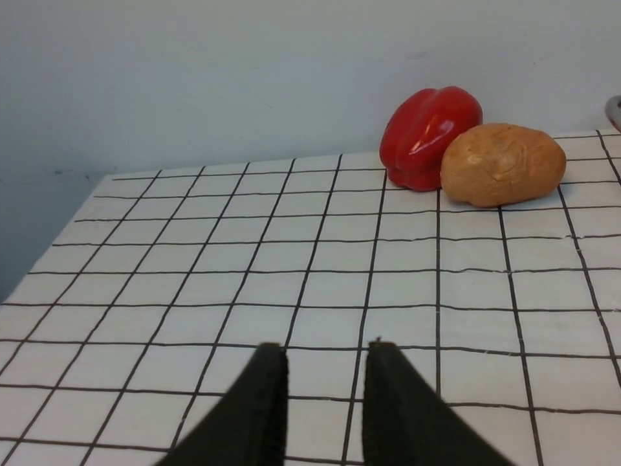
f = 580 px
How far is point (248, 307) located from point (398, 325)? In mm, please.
105 millimeters
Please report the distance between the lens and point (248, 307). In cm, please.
40.5 centimeters
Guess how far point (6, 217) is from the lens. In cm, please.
67.5 centimeters
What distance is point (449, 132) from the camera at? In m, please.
0.474 meters
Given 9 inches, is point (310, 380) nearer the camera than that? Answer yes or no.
no
